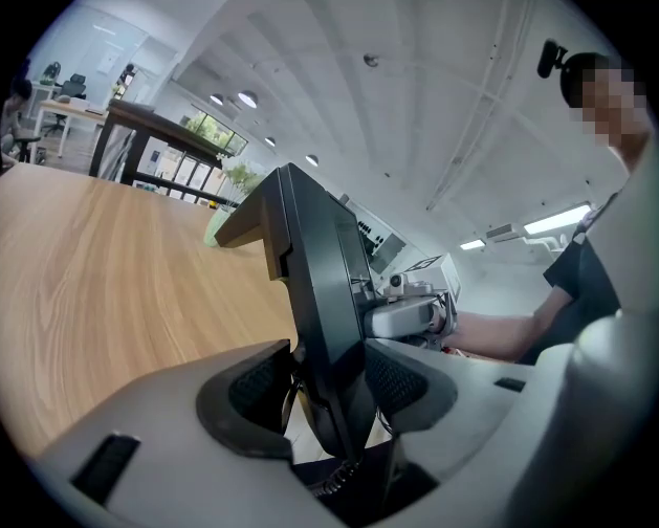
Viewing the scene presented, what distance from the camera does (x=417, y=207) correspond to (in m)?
4.750

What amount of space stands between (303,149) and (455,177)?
5.552 meters

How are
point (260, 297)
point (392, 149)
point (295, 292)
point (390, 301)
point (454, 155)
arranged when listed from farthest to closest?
point (392, 149), point (454, 155), point (260, 297), point (390, 301), point (295, 292)

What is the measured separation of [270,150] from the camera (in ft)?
19.850

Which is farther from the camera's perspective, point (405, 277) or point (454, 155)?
point (454, 155)

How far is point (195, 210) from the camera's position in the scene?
1.710 ft

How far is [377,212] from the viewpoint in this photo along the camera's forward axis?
525.9 centimetres

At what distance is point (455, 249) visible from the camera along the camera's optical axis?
434.7 centimetres

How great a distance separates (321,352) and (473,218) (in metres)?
4.960

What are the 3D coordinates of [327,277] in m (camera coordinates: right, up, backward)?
(-0.001, -0.009, -0.102)

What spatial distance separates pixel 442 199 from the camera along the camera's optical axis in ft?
11.667

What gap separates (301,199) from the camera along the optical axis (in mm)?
102

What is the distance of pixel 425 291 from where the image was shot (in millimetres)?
185

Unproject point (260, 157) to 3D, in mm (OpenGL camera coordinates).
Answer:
(-3012, 4671, -5851)

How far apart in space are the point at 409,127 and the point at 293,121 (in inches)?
165.93

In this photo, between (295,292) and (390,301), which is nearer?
(295,292)

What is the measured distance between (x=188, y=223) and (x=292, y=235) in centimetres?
58.4

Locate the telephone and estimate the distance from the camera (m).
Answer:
(321, 301), 0.095 m
